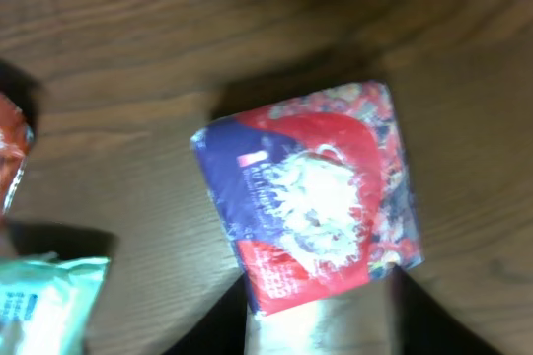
> Please report the left/right offset of the green packet from the gripper. Reply in plain English.
0.178 m to the left to line up with the green packet.
> Determine the axial distance between the fingertips and the green packet. Tell me briefly.
Approximately 0.089 m.
